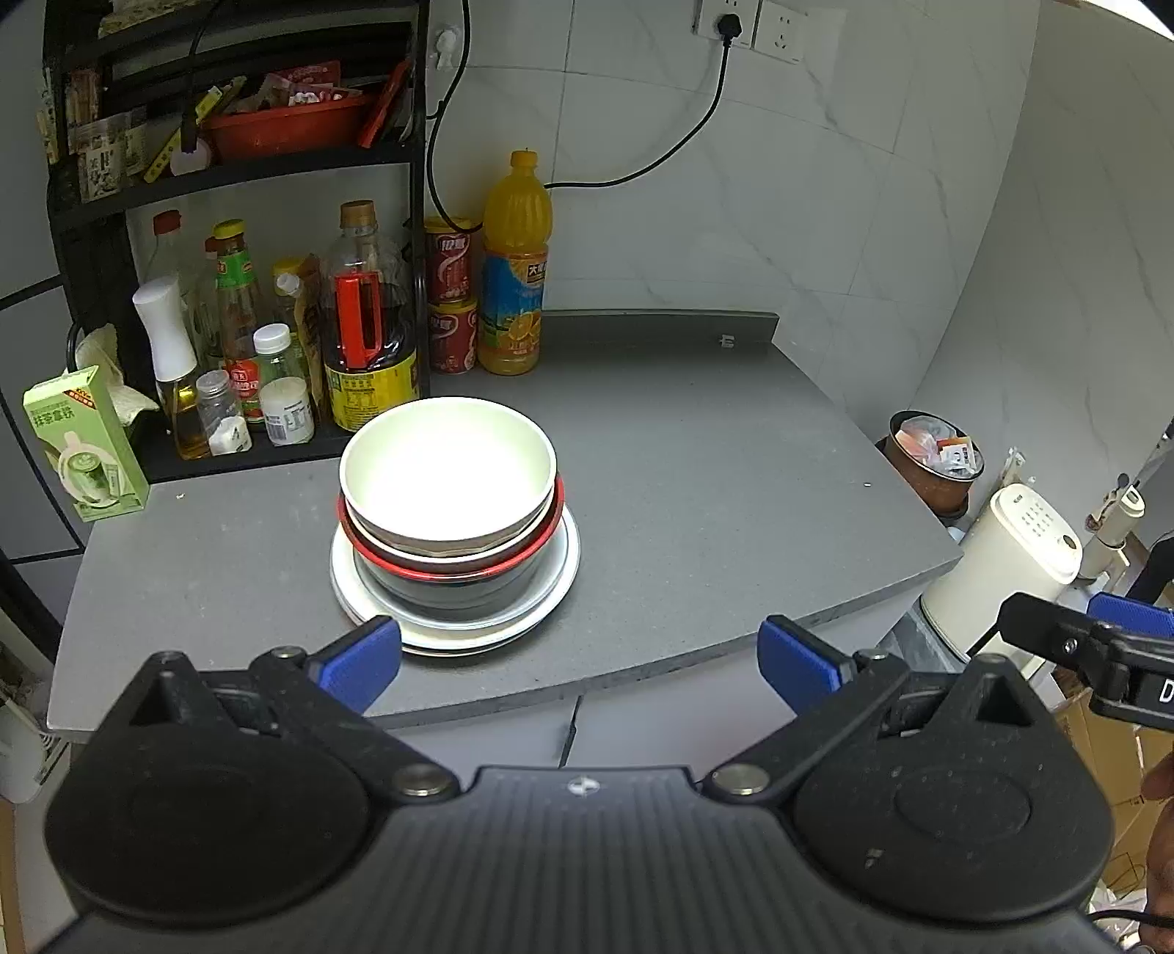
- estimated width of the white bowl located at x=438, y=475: 0.148 metres
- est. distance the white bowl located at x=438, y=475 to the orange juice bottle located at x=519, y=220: 0.313 metres
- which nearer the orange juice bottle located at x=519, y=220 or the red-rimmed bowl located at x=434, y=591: the red-rimmed bowl
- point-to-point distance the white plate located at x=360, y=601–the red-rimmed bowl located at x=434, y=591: 0.071 metres
